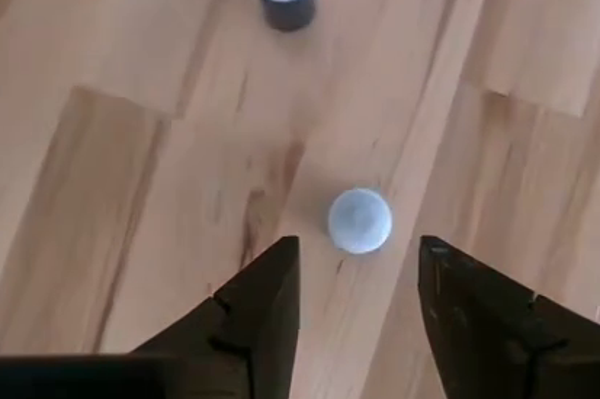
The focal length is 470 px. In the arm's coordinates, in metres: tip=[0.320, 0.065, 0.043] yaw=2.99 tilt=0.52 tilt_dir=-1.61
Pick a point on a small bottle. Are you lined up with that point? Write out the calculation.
Small bottle: pixel (358, 219)
Going straight down, the gripper lands at: (360, 253)
Offset right in the image ≈ 0.000 m
Offset up in the image ≈ 0.009 m
Image right, in the arm's axes = (cos(yaw), sin(yaw)) = (cos(2.99), sin(2.99)) = (-0.989, 0.151)
Image up, in the arm's axes = (-sin(yaw), cos(yaw)) = (-0.151, -0.989)
Move = offset right × image right + offset up × image up = 0.000 × (-0.989, 0.151) + 0.009 × (-0.151, -0.989) = (-0.001, -0.009) m
Goal = tip + move = (0.320, 0.065) + (-0.001, -0.009) = (0.319, 0.056) m
Distance to move = √((-0.001)² + (-0.009)²) = 0.009 m
Lined up (within 0.02 m)? 0.009 < 0.02, so yes
